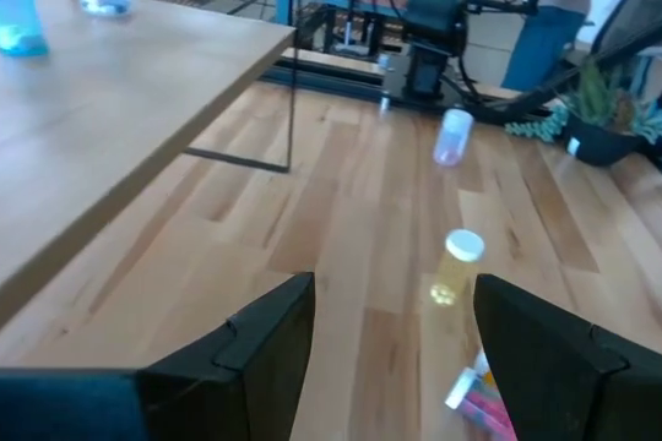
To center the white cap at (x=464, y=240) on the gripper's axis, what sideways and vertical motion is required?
6.0 cm right, then 5.5 cm down
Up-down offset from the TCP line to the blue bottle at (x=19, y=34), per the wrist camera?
7.9 cm up
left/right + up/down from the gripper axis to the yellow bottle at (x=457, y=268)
5.6 cm right, then 7.6 cm down
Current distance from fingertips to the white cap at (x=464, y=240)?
19.1 cm
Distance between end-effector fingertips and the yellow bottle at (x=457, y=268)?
19.2 cm
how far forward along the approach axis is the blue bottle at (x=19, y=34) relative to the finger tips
14.1 cm
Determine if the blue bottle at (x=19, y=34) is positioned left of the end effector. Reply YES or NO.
YES
